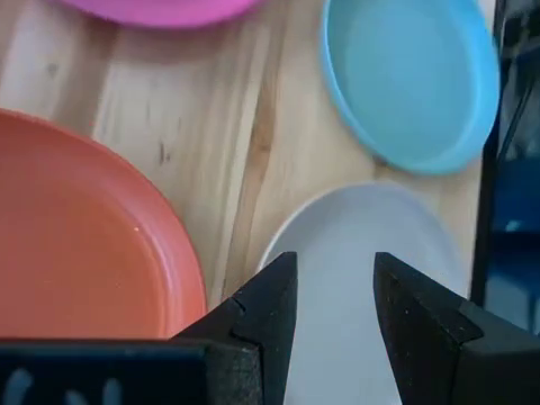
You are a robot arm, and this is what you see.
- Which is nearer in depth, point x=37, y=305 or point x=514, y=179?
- Point x=37, y=305 is nearer.
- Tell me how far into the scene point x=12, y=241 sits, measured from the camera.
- Estimated at 7.5 inches.
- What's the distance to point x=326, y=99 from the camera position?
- I'd estimate 10.5 inches.
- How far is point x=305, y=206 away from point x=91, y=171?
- About 5.1 inches, straight-line.
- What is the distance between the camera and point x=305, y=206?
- 9.8 inches, roughly.
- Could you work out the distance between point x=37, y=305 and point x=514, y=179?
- Just about 15.7 inches.
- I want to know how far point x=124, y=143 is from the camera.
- It's roughly 8.5 inches from the lens.
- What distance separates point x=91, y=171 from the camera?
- The camera is 7.6 inches from point x=91, y=171.
